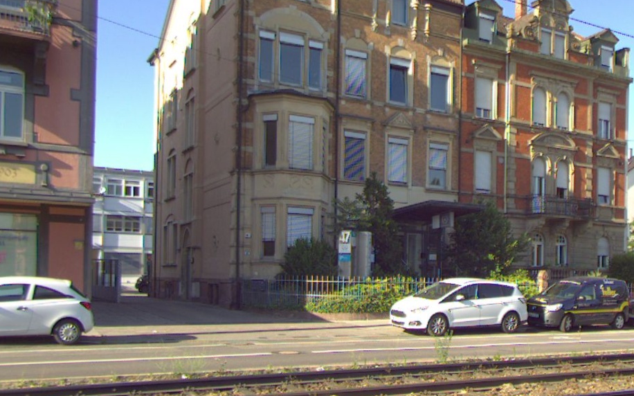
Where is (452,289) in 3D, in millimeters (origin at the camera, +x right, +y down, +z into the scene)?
(4243, 2734, 20860)

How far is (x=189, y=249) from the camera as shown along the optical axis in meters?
33.9

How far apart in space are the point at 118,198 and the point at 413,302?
52.3m

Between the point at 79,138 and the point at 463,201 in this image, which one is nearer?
the point at 79,138

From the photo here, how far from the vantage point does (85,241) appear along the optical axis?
20665 millimetres

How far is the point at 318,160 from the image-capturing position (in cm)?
2962

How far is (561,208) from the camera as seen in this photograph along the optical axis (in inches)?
1375

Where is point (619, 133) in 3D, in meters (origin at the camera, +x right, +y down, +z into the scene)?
(17.87, -3.66, 39.30)

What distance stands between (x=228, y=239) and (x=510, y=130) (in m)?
16.1

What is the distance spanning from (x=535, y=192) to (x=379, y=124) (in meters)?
10.1

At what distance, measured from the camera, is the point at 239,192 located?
95.6ft

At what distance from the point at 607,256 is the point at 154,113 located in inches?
1111

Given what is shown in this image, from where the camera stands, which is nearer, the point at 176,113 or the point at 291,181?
the point at 291,181

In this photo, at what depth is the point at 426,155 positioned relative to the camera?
33.5 metres

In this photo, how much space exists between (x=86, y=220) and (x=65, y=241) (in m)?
0.81

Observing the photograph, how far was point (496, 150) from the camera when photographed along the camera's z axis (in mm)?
35229

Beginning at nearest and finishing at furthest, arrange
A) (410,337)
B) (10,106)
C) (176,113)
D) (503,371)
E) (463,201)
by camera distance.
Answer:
(503,371) → (410,337) → (10,106) → (463,201) → (176,113)

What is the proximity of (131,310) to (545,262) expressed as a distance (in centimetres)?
2063

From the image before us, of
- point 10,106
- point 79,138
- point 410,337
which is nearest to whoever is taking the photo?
point 410,337

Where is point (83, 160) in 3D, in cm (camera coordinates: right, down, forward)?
(-679, -100, 2089)

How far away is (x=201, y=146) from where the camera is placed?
33692 mm

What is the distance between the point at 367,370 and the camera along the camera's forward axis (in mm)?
9876

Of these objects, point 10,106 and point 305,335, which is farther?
point 10,106
